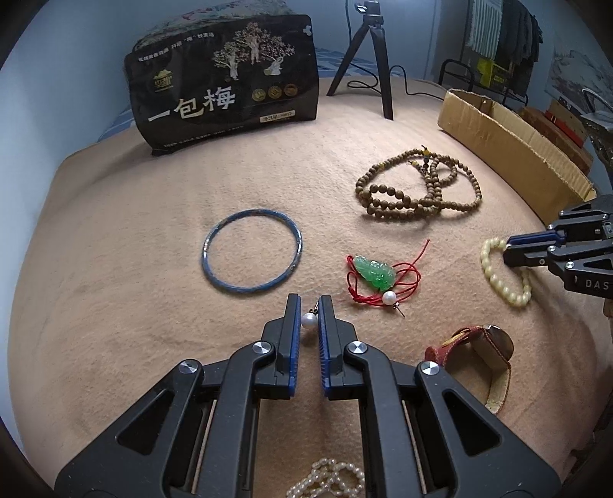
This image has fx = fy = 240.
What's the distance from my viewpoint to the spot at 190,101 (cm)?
around 21.8 cm
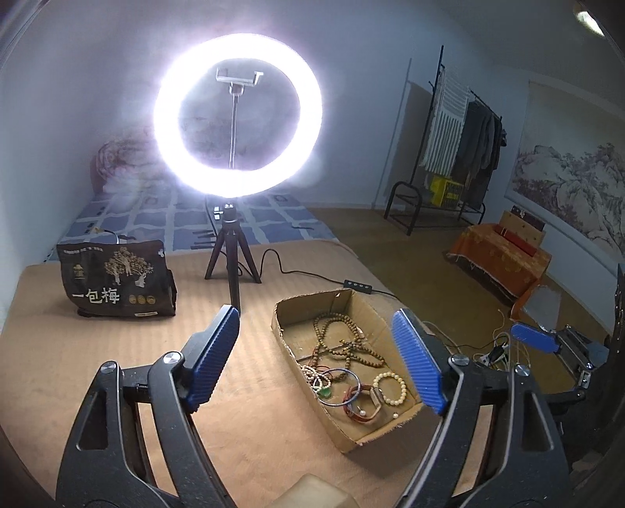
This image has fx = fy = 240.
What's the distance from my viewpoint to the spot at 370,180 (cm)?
around 208.5 cm
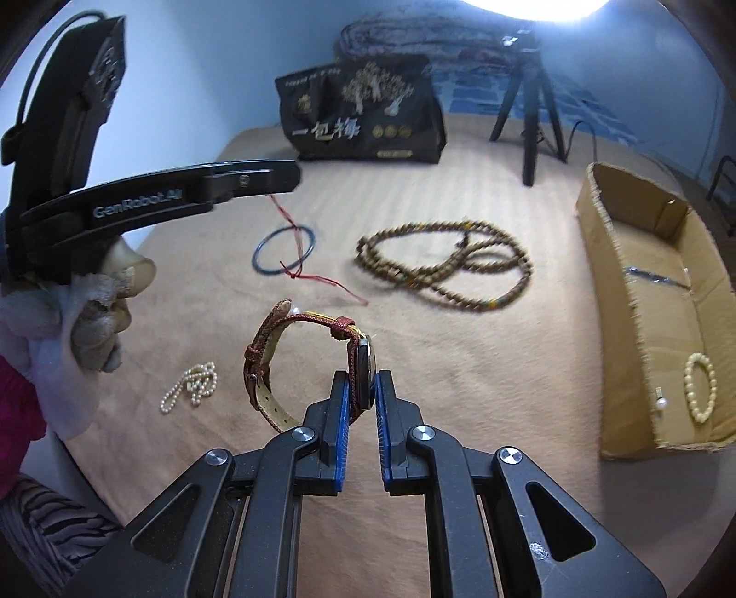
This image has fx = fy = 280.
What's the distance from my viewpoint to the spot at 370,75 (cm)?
around 26.4 cm
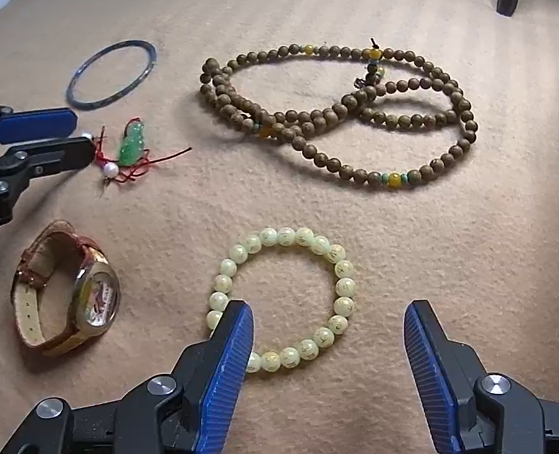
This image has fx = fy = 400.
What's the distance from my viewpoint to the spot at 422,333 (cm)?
around 9.5 cm
